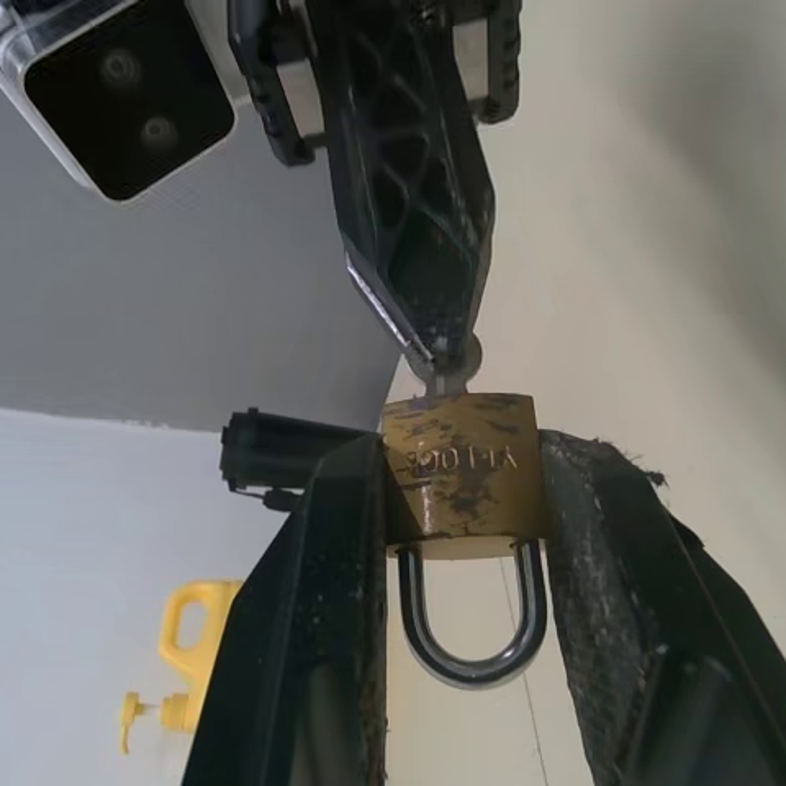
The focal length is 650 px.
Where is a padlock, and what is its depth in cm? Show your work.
Location: (465, 500)
Opposite edges: (463, 395), (476, 686)
Span in pixels = √((476 − 463)² + (686 − 395)²) = 291 px
True span ≈ 4.2 cm
Depth = focal length × true span ÷ span in pixels = 650 × 4.2 ÷ 291 = 9.4 cm
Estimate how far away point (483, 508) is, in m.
0.089
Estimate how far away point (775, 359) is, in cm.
19.3
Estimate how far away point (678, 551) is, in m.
0.065
